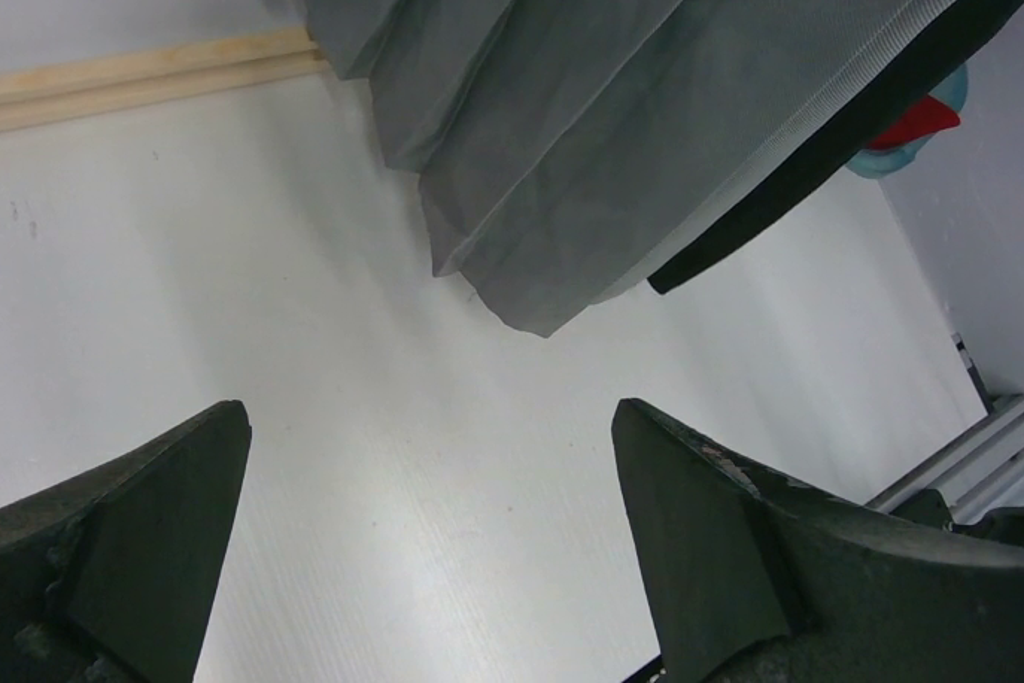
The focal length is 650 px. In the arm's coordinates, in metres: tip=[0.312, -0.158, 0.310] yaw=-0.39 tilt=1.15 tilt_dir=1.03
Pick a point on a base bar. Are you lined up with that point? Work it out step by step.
Base bar: at (49, 94)
Spot straight below the gripper: (292, 460)
Offset right in the picture ~ -0.166 m
Offset up in the picture ~ 0.226 m
Picture right, in the arm's axes = (cos(yaw), sin(yaw)) = (cos(-0.39), sin(-0.39)) = (0.925, -0.380)
Picture up, in the arm's axes = (-sin(yaw), cos(yaw)) = (0.380, 0.925)
Move = offset right * picture right + offset up * picture up = -0.166 * (0.925, -0.380) + 0.226 * (0.380, 0.925) = (-0.068, 0.272) m
New position = tip + move = (0.312, -0.158) + (-0.068, 0.272) = (0.244, 0.114) m
Distance to move = sqrt((-0.068)**2 + 0.272**2) = 0.280 m
Lined up (within 0.02 m)? 0.280 >= 0.02, so no
